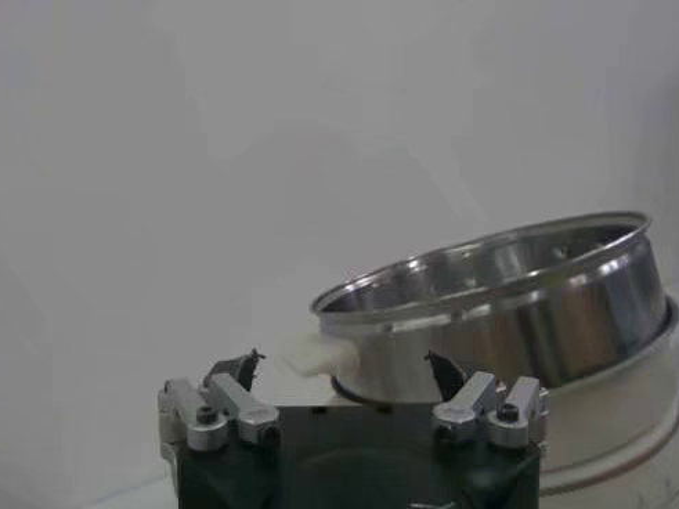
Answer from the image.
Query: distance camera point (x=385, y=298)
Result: About 51.4 centimeters
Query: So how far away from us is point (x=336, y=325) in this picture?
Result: About 34.0 centimeters
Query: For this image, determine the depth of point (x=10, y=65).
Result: About 55.7 centimeters
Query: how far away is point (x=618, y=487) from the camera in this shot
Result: About 28.1 centimeters
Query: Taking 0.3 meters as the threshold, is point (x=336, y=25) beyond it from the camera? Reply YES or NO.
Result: YES
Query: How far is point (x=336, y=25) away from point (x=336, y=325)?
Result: About 52.4 centimeters
